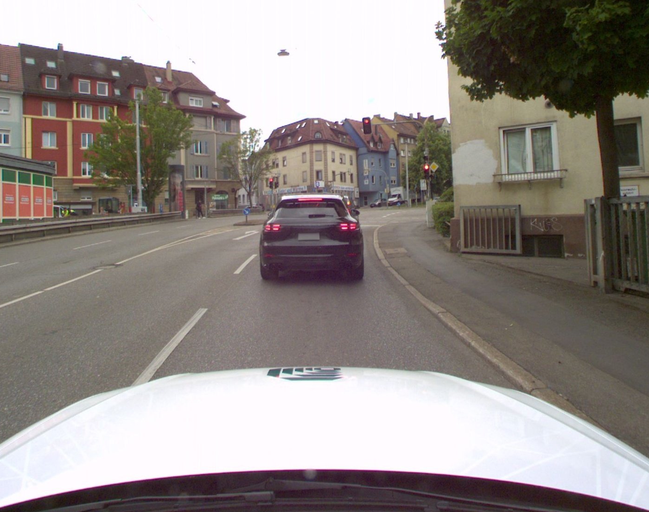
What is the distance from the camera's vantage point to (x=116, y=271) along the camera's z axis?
9851mm

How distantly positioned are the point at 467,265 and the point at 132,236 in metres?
15.6

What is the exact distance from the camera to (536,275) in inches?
303

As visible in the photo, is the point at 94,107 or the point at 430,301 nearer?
the point at 430,301

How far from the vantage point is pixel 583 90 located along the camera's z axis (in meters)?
5.87

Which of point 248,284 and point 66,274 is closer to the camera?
point 248,284

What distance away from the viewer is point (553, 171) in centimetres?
1006

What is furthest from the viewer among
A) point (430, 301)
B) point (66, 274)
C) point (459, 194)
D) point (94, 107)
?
point (94, 107)

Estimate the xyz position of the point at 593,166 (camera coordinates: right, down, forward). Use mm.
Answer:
(5703, -1934, 9815)

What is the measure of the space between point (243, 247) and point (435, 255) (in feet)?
19.9

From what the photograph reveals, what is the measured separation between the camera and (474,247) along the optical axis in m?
11.1

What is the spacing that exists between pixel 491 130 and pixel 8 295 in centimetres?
1068

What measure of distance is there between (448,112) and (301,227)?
18.7ft

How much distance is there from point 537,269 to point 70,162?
52589 mm

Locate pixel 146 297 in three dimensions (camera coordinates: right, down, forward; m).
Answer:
(-2.86, 0.64, 7.13)

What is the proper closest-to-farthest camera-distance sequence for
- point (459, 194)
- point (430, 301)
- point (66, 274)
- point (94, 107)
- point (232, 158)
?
point (430, 301) < point (66, 274) < point (459, 194) < point (94, 107) < point (232, 158)

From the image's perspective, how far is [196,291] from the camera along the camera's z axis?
7.60m

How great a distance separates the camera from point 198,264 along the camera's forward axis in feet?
35.4

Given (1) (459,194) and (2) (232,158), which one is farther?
(2) (232,158)

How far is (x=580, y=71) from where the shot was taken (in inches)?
202

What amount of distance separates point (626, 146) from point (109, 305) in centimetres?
1045

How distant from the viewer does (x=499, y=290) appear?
22.4ft

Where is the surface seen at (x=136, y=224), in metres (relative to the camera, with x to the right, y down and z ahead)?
(-12.20, -2.03, 28.33)
